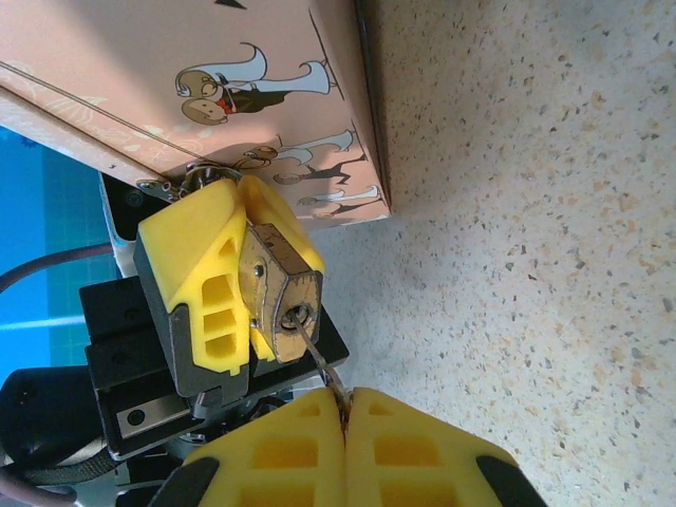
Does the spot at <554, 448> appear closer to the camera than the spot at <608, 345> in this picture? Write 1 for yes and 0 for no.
0
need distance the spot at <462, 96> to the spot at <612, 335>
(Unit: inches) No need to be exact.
4 inches
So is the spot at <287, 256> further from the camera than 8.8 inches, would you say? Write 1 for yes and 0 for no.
0
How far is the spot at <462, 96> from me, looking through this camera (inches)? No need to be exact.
7 inches
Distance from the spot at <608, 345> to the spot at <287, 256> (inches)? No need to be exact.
4 inches
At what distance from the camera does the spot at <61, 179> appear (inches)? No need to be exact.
29 inches
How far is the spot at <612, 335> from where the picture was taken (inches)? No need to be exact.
4 inches
